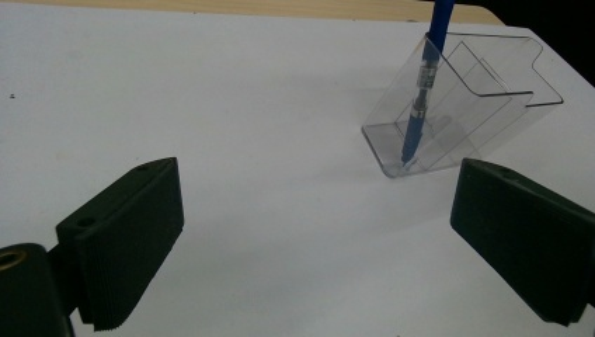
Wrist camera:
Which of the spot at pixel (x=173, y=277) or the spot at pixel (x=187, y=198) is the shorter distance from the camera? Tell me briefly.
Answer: That would be the spot at pixel (x=173, y=277).
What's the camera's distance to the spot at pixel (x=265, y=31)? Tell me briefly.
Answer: Roughly 32.8 cm.
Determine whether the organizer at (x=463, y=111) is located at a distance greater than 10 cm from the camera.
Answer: Yes.
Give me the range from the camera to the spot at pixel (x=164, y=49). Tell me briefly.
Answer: Around 27.3 cm.
